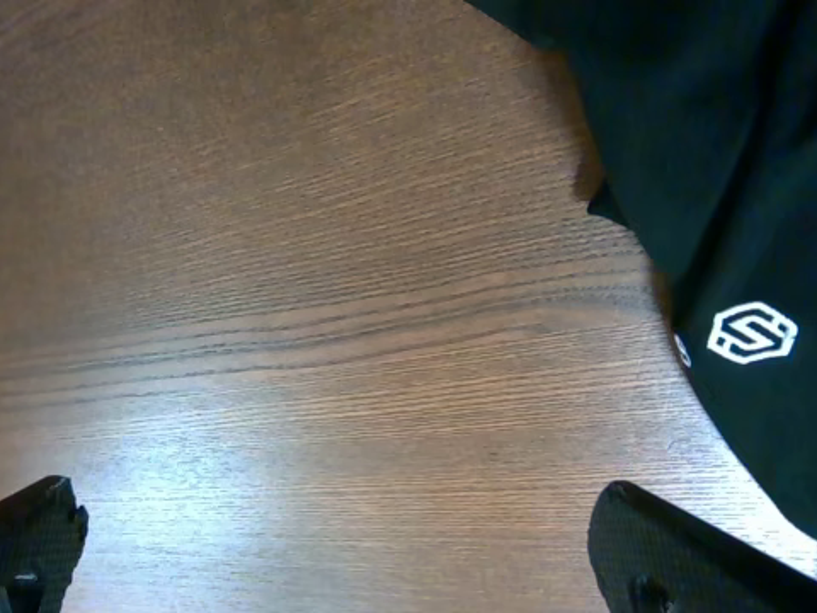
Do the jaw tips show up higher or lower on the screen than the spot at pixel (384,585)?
In the shot, the jaw tips appear higher than the spot at pixel (384,585).

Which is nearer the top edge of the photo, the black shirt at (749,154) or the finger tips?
The black shirt at (749,154) is closer to the top edge than the finger tips.

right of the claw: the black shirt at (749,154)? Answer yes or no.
yes

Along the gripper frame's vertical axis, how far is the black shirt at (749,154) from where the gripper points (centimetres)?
The gripper should go 4.6cm up.

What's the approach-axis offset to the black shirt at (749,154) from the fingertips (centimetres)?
Close to 8.5cm.

